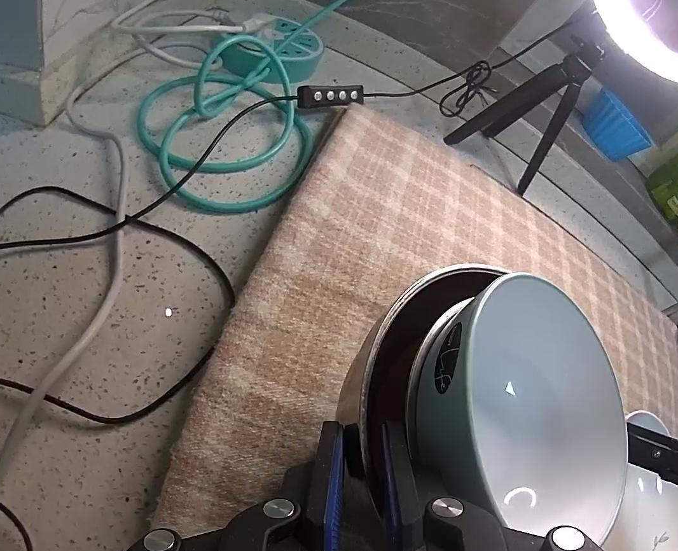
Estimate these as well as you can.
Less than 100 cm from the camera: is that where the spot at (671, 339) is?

Yes

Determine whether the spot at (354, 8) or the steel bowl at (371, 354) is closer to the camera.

steel bowl at (371, 354)

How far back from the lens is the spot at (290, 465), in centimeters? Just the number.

17.1

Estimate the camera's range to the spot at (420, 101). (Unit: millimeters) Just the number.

451

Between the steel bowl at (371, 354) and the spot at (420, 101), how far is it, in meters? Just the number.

0.422

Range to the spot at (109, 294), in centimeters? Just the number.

19.4

